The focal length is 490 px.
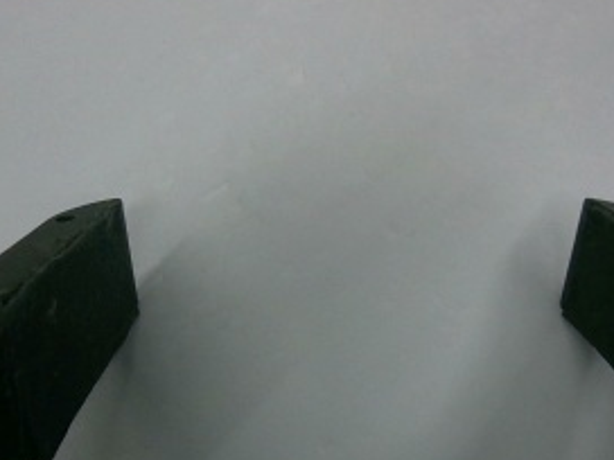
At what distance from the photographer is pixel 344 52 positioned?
125mm

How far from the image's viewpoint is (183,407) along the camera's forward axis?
0.314 feet

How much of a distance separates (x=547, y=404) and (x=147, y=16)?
5.20 inches

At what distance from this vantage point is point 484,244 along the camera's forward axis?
0.342 ft

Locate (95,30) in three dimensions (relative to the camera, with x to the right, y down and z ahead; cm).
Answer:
(-5.5, -5.2, 12.9)

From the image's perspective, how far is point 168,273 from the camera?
0.103 metres

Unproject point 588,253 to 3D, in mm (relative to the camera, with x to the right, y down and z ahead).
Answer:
(49, 4, 84)

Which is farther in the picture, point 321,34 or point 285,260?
point 321,34

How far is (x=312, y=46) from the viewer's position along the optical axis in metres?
0.126

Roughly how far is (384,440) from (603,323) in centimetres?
4.5

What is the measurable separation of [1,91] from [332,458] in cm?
11.6

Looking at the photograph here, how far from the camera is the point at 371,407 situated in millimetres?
95

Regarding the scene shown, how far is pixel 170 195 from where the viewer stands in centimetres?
11.1

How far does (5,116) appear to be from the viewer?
12.0 cm

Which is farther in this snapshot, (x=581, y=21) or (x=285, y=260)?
(x=581, y=21)

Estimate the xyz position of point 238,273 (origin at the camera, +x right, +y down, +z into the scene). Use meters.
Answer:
(-0.015, 0.009, 0.104)

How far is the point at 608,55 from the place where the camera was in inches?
4.89

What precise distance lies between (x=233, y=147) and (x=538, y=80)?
77 mm

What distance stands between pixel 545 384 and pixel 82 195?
107 millimetres
